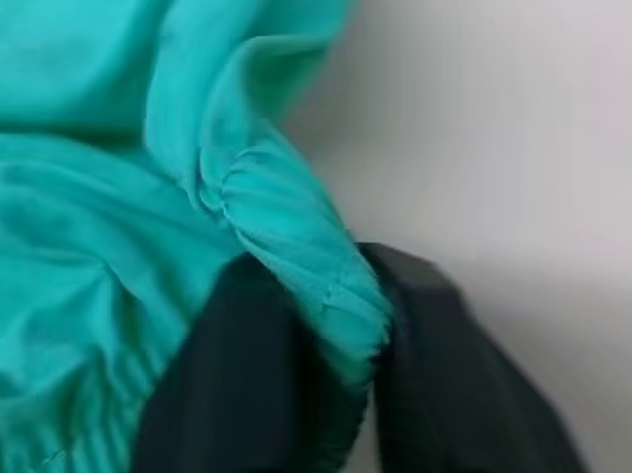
* **real distance the spot at pixel (16,411) to the spot at pixel (131,16):** 61mm
* **larger camera distance the spot at pixel (78,260) or the spot at pixel (283,362):** the spot at pixel (78,260)
* **the spot at pixel (16,411) camera range:** 85mm
